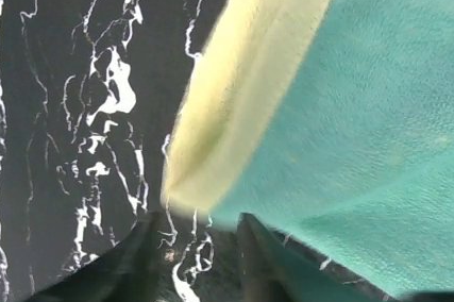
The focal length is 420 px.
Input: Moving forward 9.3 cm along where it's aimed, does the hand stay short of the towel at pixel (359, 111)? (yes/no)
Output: no
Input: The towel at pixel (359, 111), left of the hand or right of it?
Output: Hmm, right.
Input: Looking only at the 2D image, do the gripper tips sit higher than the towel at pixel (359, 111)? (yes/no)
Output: No.
